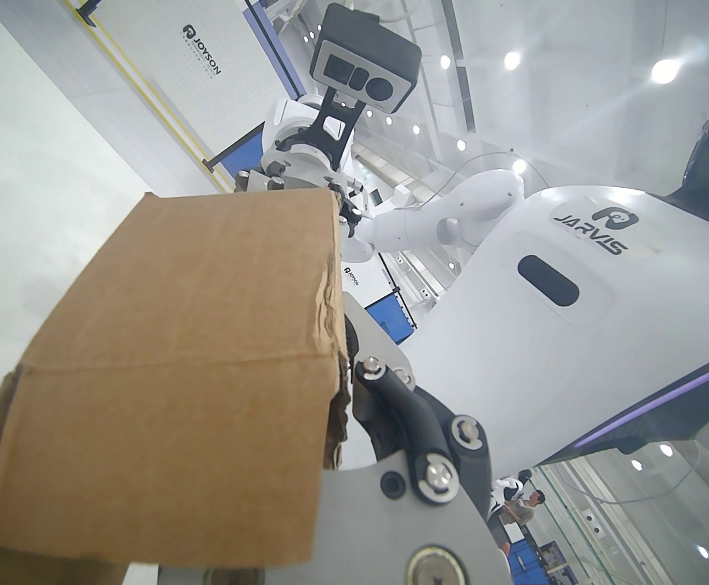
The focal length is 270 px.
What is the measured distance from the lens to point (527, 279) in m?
0.270

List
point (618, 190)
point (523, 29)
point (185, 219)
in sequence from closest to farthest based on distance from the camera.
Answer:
point (185, 219), point (618, 190), point (523, 29)

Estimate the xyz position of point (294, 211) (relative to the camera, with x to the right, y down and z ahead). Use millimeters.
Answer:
(-16, -31, 95)

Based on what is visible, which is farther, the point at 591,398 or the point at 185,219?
the point at 591,398

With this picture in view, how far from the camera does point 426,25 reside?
4311 mm

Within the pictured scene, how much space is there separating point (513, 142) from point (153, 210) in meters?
5.819

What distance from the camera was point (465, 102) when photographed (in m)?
4.697

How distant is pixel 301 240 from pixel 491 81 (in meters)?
5.773

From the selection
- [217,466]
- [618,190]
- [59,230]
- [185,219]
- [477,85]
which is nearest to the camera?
[217,466]

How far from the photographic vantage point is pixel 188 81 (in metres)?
2.226

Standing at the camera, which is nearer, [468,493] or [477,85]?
[468,493]

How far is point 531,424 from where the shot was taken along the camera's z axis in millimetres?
247

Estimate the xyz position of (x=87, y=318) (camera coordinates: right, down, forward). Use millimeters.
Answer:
(-63, 5, 63)

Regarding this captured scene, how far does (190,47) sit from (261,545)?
10.555 ft

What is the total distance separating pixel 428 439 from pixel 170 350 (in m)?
0.064

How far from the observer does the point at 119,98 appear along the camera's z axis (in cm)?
193.1

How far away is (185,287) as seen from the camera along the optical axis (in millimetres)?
70

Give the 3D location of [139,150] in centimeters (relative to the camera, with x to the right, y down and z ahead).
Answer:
(-157.3, -116.0, 198.7)

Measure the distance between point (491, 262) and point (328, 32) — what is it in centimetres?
27.4

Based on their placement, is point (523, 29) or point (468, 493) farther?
point (523, 29)

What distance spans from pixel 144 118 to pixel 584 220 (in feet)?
9.983

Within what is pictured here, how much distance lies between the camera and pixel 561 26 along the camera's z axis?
276.1 centimetres

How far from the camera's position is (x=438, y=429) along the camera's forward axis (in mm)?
70
